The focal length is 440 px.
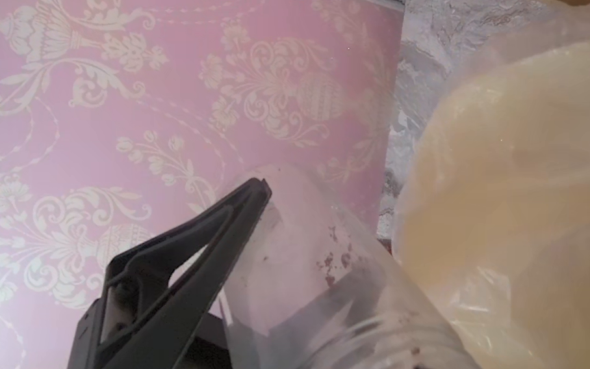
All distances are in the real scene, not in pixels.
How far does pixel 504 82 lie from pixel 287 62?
592mm

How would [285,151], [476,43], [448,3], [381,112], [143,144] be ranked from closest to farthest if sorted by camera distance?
1. [476,43]
2. [448,3]
3. [143,144]
4. [285,151]
5. [381,112]

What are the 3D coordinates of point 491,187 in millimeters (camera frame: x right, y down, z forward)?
(98, 1, 217)

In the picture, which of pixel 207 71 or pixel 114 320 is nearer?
pixel 114 320

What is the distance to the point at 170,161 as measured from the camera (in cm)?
69.4

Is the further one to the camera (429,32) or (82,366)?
(429,32)

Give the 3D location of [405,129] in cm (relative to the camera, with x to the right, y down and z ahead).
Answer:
(17.8, -8.4, 69.2)

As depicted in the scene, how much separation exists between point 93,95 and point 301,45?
0.343 meters

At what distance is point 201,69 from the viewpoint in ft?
2.278

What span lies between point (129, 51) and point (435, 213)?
1.890ft

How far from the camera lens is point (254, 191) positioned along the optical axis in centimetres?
16.6

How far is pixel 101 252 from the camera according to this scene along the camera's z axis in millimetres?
676

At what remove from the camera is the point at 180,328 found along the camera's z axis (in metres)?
0.152

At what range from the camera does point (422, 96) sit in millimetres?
661

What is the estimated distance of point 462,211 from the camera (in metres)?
0.224

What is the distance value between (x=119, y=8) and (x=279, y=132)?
30.6 cm

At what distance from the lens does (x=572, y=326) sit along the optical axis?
240 millimetres
